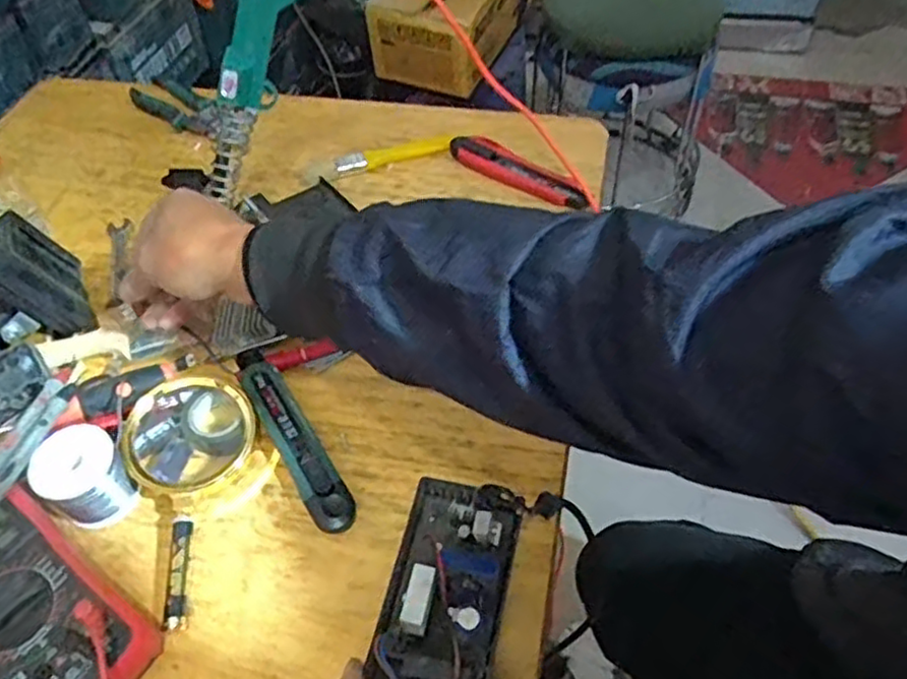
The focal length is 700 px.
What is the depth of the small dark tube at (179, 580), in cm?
44.8
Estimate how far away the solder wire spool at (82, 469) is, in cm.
48.0
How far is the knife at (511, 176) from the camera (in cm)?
67.2
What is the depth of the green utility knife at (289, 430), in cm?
50.9
